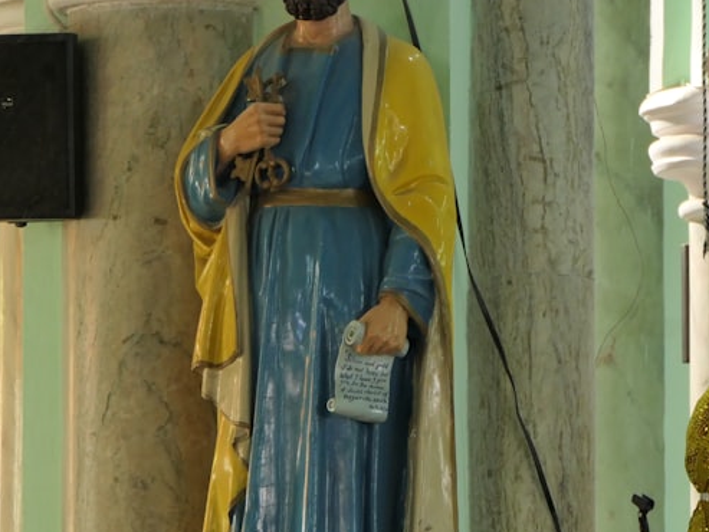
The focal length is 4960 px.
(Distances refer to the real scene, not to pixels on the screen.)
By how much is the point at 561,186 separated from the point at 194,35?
1.01 meters

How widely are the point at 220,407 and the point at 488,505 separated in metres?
1.23

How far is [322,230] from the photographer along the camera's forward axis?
10785 millimetres

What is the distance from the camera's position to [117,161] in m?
11.7

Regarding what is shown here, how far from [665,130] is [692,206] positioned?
1.26ft

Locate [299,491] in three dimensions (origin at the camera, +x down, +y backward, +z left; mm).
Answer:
(481, -10592, 117)

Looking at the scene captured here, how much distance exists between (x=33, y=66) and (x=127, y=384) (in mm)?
808

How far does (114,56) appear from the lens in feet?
38.6

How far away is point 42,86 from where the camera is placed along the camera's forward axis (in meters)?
11.7

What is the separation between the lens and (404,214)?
10761mm

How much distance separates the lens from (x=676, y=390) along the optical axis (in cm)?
2385

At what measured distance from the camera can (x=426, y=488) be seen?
1065 cm

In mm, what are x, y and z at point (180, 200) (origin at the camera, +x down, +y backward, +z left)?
(-147, -11120, 391)

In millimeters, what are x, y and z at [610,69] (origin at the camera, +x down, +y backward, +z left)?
(-949, -23987, -1238)

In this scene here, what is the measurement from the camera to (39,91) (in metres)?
11.7

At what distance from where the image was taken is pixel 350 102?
10924mm

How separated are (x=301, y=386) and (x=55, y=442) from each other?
1.46 m

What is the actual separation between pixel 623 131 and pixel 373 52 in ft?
42.5
